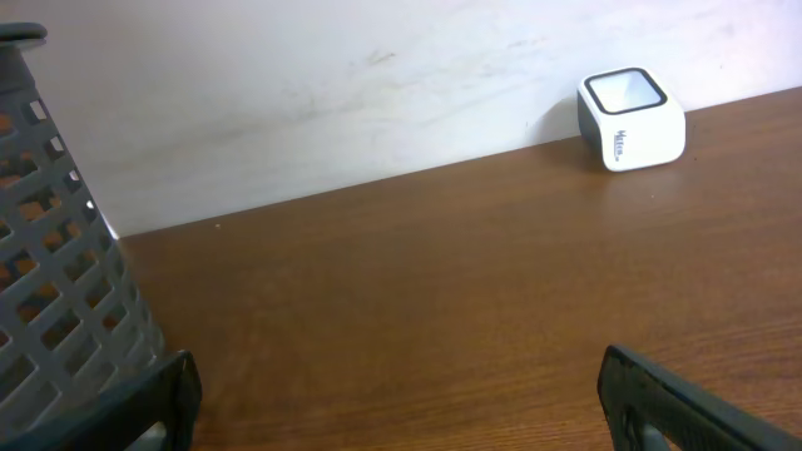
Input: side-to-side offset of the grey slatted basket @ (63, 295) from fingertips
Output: 21.1 centimeters left, more or less.
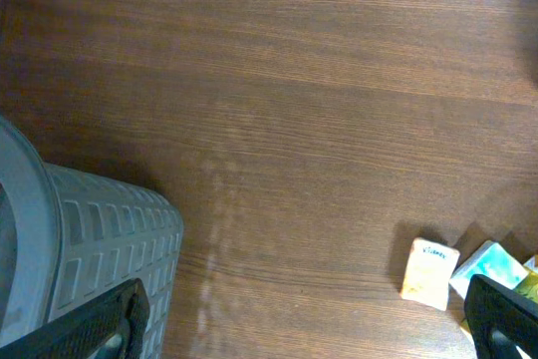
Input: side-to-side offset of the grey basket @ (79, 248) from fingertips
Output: 14.6 centimeters left, more or less.
